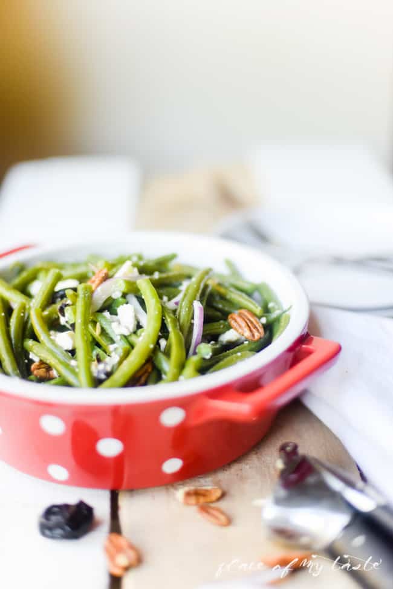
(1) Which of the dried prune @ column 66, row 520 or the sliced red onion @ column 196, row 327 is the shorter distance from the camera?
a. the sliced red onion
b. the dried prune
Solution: b
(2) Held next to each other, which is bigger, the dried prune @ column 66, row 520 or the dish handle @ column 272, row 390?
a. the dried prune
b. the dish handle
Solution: b
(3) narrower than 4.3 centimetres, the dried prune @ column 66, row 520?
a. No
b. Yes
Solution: b
